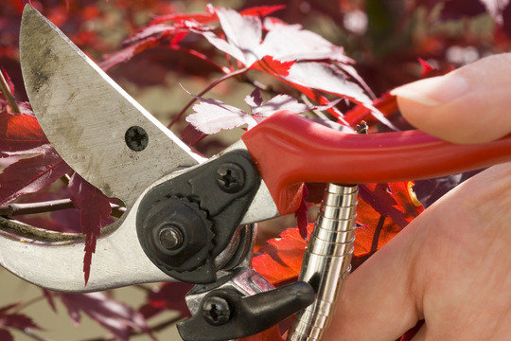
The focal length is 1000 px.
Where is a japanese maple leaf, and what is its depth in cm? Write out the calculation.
Location: (291, 57)
Edge pixels: (214, 9), (390, 123)
Size in the image = √((390 - 214)² + (123 - 9)²) = 210 px
Real size ≈ 5.8 cm
Depth = focal length × real size / size in the image = 1000 × 5.8 / 210 = 27.6 cm
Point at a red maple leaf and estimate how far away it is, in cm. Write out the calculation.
Location: (365, 235)
Edge pixels: (255, 269), (420, 205)
Size in the image = √((420 - 255)² + (269 - 205)²) = 177 px
Real size ≈ 4.7 cm
Depth = focal length × real size / size in the image = 1000 × 4.7 / 177 = 26.6 cm
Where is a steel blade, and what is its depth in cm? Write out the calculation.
Location: (94, 116)
Edge pixels: (20, 35), (154, 181)
Size in the image = √((154 - 20)² + (181 - 35)²) = 198 px
Real size ≈ 4.8 cm
Depth = focal length × real size / size in the image = 1000 × 4.8 / 198 = 24.2 cm
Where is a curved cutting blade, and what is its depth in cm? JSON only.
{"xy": [61, 252], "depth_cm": 24.9}
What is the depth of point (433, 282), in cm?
27.0
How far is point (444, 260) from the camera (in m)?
0.269
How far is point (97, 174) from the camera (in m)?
0.243
